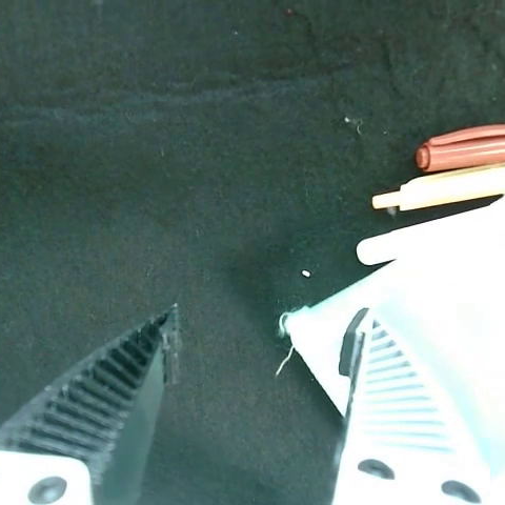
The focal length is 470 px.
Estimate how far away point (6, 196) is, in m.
0.216
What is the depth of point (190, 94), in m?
0.205
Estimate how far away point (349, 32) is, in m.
0.198
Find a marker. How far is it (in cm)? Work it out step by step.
Pixel: (473, 147)
Endpoints: (483, 126), (488, 164)
Size in pixels = sqrt((488 - 483)^2 + (164 - 126)^2) = 38 px
Physical size ≈ 1.5 cm
Depth = focal length * physical size / size in pixels = 470 * 1.5 / 38 = 18.6 cm
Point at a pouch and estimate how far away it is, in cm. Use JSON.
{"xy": [473, 305], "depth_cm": 16.5}
